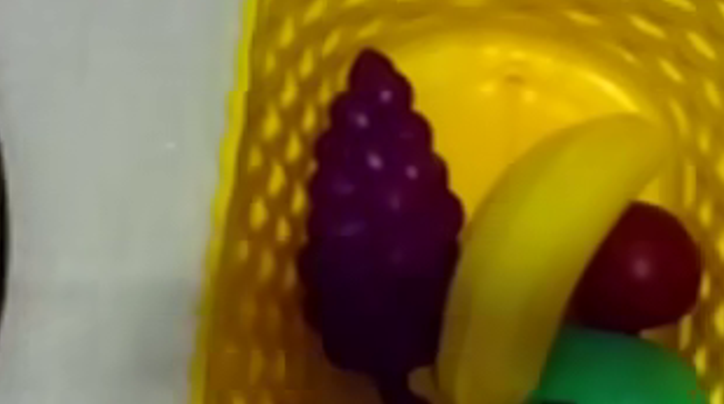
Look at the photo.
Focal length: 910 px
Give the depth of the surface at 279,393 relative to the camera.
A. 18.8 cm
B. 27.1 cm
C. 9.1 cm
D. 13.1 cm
B
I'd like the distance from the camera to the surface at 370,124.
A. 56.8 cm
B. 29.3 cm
B
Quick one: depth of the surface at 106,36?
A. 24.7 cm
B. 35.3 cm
B
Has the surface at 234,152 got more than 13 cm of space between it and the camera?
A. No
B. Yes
B
